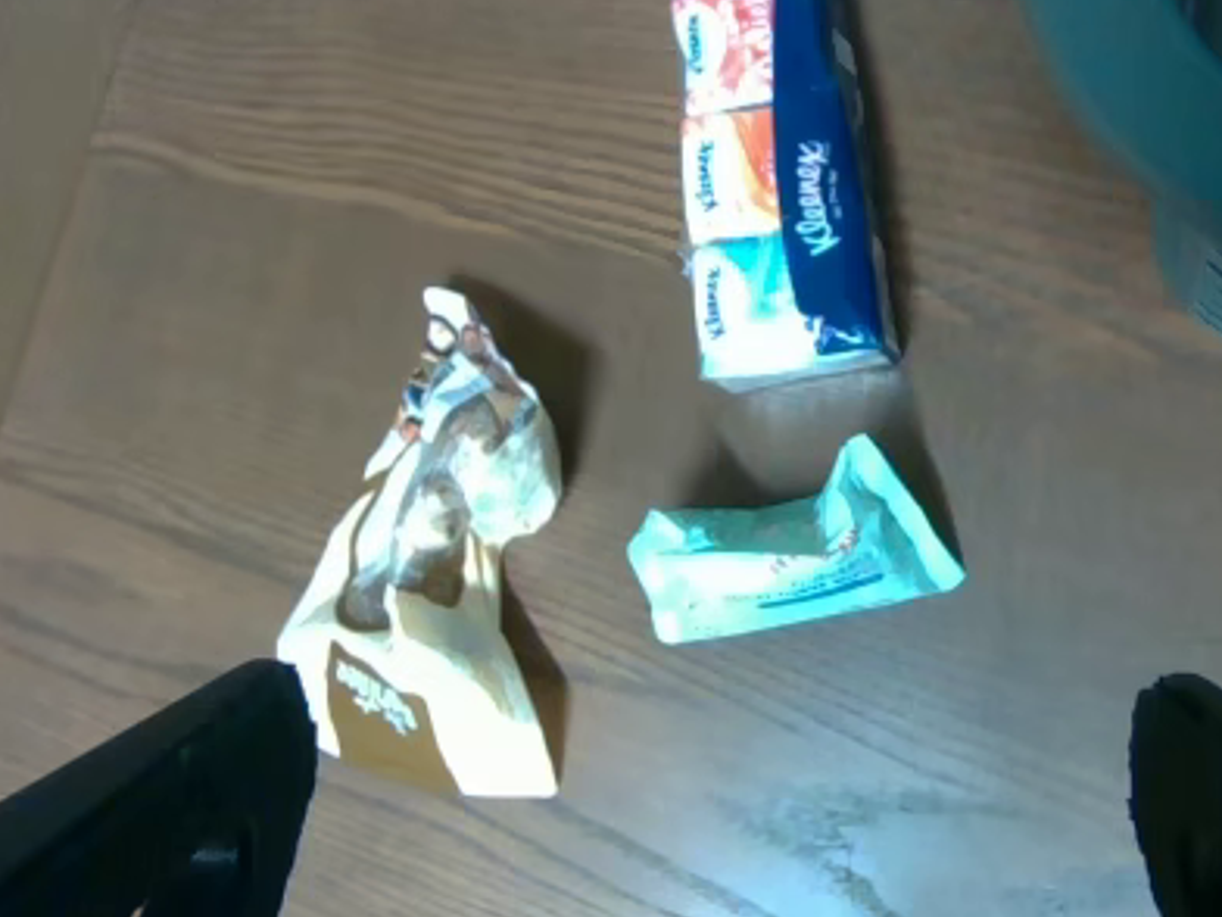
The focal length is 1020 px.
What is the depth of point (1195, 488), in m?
0.389
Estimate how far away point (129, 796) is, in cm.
6.8
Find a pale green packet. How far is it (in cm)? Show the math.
Position in the image: (815, 559)
Endpoints: (652, 604), (919, 507)
Apparent size = sqrt((919 - 652)^2 + (604 - 507)^2) = 284 px
Real size ≈ 11.3 cm
Distance from the camera = focal length * real size / apparent size = 1020 * 11.3 / 284 = 40.6 cm
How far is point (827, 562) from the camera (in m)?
0.373
